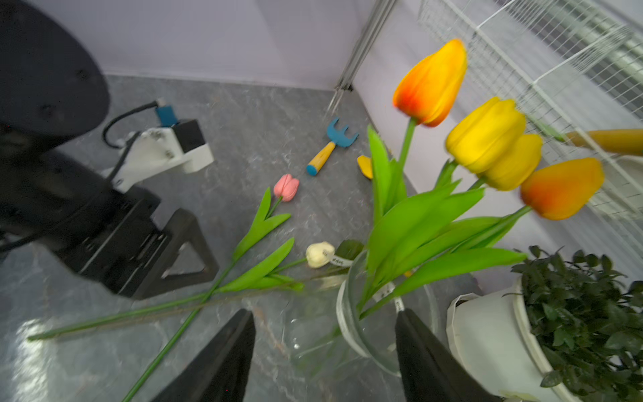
<question>Point <273, 252> — depth? Reply in plain English.</question>
<answer>The estimated depth of point <273, 252> from the camera is 35.5 centimeters.</answer>
<question>how about point <340, 241>, is it farther than 60 centimeters from the camera</question>
<answer>no</answer>
<question>Does point <425, 386> or point <114, 388> sit farther from the camera? Reply in plain English.</question>
<answer>Comparing point <114, 388> and point <425, 386>, the more distant object is point <114, 388>.</answer>
<question>Which one is less deep in the scene, point <557, 351> or point <256, 174>? Reply in plain English.</question>
<answer>Of point <256, 174> and point <557, 351>, the one nearer the lens is point <557, 351>.</answer>
<question>What's the z-distance of point <382, 71> from the camera? Reply in plain English.</question>
<answer>The picture puts point <382, 71> at a depth of 64.9 centimeters.</answer>
